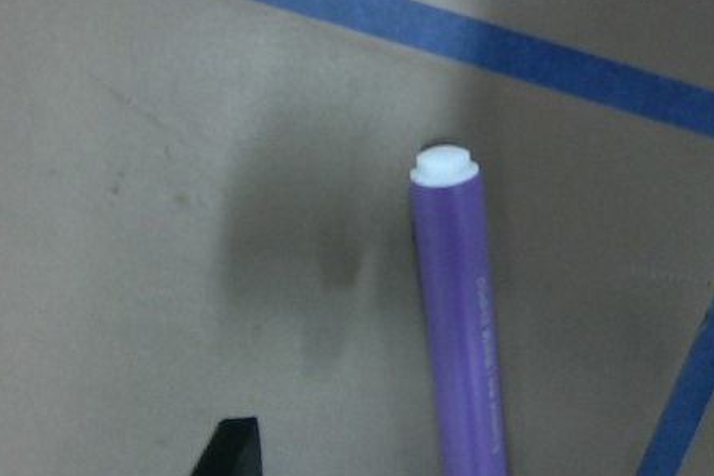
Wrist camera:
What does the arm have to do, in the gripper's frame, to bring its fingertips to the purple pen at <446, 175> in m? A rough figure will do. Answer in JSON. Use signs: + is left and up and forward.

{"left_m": 0.01, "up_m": 0.05, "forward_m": 0.01}

